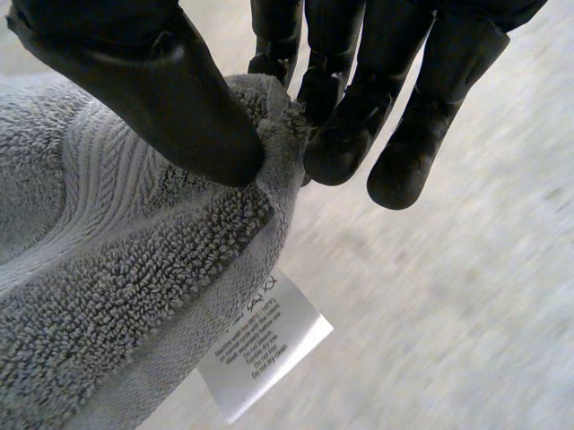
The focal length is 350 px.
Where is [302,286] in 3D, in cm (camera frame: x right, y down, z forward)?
(2.9, 11.2, 53.5)

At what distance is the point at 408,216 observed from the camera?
55.3 cm

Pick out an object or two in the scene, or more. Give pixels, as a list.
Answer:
- white care label (265,348)

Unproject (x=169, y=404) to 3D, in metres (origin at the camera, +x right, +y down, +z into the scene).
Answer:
(-0.164, 0.277, 0.504)

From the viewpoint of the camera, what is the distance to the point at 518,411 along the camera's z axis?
48.1 cm

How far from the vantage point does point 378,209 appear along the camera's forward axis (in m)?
0.558

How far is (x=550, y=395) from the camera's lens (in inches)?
19.07

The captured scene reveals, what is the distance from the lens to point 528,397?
1.592 feet

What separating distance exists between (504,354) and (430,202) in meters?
0.242

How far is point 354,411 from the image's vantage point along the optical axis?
490 mm

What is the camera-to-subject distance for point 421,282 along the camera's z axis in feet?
1.733

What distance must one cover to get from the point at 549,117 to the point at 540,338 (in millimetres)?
354

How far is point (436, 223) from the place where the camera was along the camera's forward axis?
548 millimetres

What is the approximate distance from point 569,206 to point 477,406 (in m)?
0.334

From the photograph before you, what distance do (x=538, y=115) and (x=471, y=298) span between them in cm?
33.0
